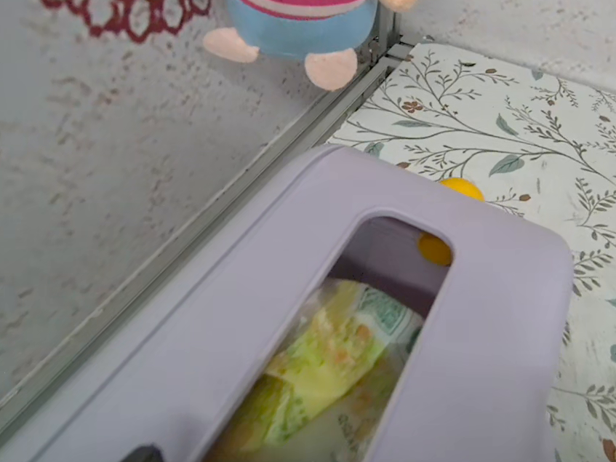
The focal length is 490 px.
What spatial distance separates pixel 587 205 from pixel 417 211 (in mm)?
191

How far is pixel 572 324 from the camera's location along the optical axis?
230 millimetres

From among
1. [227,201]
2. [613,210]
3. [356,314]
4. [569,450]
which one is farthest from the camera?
[227,201]

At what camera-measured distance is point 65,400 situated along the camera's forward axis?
12.1 centimetres

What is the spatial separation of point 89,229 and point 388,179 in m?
0.20

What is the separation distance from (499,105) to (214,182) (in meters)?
0.22

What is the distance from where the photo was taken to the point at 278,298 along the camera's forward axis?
0.13 metres

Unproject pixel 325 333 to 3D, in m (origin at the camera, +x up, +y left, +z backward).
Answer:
(-0.024, -0.005, -0.126)

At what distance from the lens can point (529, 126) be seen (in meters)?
0.33

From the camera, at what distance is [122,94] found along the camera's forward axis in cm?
28.3

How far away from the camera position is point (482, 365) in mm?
116

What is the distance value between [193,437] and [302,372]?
0.03 metres

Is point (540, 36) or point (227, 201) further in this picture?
point (540, 36)

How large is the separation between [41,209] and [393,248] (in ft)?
0.66

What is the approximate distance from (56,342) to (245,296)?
0.23 meters

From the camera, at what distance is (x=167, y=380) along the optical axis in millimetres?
121

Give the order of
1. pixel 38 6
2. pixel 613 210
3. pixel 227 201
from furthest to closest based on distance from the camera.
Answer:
1. pixel 227 201
2. pixel 613 210
3. pixel 38 6

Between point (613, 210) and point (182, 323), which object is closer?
point (182, 323)

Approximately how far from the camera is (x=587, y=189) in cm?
28.7

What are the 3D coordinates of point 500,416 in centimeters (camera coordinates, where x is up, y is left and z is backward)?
(-4.0, -4.5, -11.0)

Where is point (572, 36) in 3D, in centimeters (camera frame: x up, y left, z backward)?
(16.6, -23.8, -39.2)

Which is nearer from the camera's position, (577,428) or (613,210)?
(577,428)

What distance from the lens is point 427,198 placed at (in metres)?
0.15
